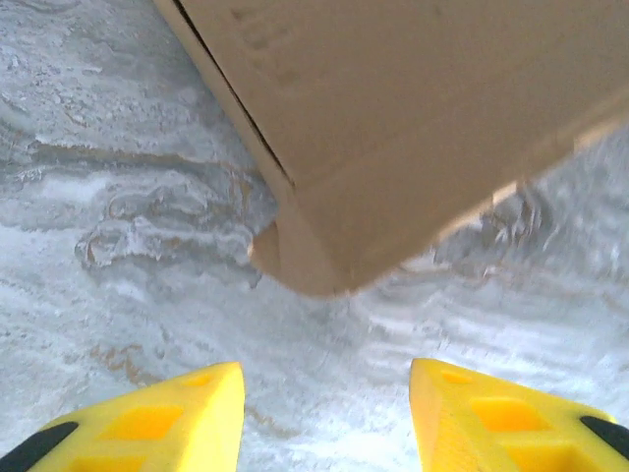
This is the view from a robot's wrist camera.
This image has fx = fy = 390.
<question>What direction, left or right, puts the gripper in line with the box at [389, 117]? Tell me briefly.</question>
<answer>Right, as far as I can tell.</answer>
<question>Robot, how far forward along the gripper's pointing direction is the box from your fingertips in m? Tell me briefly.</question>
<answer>Something like 0.101m.</answer>
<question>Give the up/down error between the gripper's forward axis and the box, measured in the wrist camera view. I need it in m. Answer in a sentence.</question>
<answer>Moving 0.047m up aligns it.</answer>
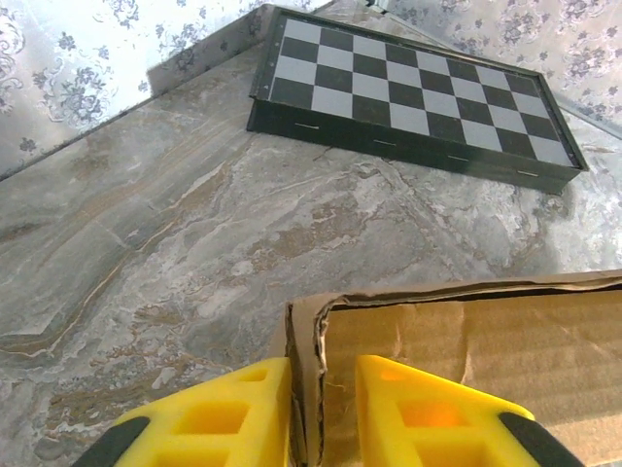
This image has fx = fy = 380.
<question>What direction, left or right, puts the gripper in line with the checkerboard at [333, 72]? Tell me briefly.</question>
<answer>Right, as far as I can tell.</answer>
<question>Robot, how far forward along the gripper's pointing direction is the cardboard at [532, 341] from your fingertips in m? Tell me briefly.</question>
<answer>Something like 0.022m.</answer>
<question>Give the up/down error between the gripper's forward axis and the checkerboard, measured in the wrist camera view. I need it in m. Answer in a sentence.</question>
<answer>Moving 0.052m up aligns it.</answer>
